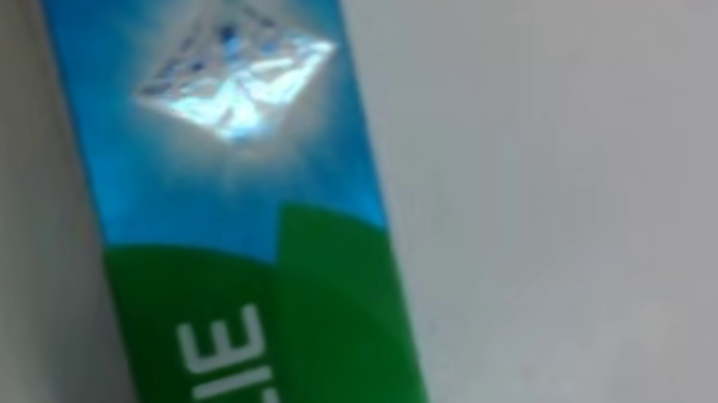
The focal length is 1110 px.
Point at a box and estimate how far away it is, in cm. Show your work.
Location: (194, 6)
Edges: (129, 358), (401, 297)
Span in pixels = √((401 − 129)² + (358 − 297)²) = 279 px
True span ≈ 5.1 cm
Depth = focal length × true span ÷ span in pixels = 1110 × 5.1 ÷ 279 = 20.3 cm
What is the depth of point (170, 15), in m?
0.20
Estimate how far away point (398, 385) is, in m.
0.20
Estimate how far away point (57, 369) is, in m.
0.23
